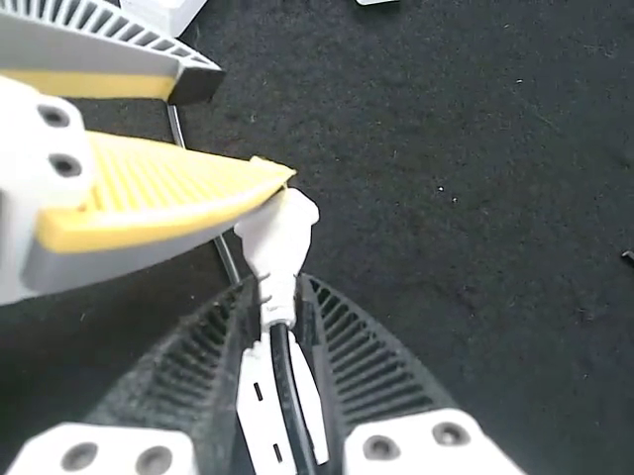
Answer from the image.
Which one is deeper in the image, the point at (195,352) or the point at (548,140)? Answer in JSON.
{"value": "point at (548,140)"}
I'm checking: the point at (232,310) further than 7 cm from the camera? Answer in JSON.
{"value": true}
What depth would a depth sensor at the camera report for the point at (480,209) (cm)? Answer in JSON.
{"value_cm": 22.4}
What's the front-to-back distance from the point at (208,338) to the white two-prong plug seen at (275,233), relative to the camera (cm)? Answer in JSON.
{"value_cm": 3.0}
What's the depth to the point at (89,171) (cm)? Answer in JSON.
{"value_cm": 7.4}
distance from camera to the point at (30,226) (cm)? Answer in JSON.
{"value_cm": 7.4}
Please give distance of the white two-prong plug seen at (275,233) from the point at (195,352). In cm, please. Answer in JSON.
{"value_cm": 4.5}
